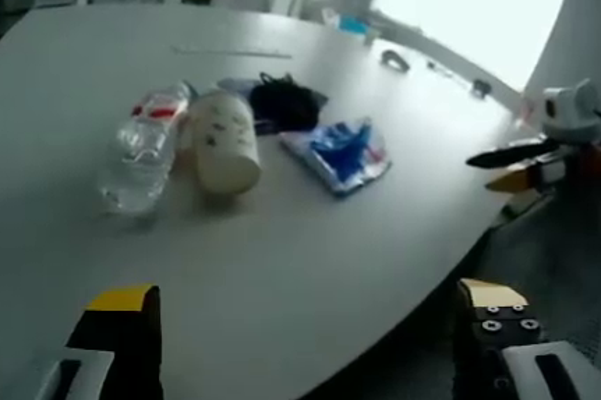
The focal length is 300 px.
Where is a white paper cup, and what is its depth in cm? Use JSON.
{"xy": [229, 169], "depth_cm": 24.1}
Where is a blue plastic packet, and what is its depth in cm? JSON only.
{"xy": [346, 154], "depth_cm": 35.5}
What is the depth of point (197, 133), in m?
0.253
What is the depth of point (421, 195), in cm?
37.1
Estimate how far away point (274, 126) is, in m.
0.382
